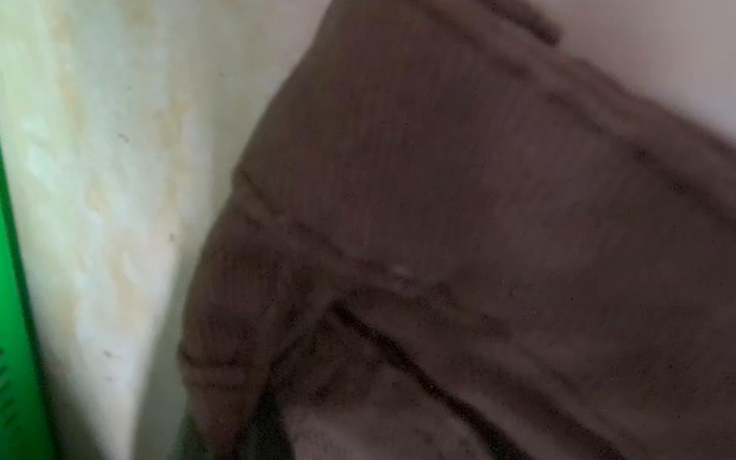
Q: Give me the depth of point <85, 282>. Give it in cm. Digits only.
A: 15.1
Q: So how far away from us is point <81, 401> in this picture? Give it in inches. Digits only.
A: 7.3
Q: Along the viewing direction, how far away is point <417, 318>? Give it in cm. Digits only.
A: 9.0
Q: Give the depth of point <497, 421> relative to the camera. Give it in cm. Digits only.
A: 9.4
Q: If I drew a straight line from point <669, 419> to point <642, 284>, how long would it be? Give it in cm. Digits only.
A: 1.7
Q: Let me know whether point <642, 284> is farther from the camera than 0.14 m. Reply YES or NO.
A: NO
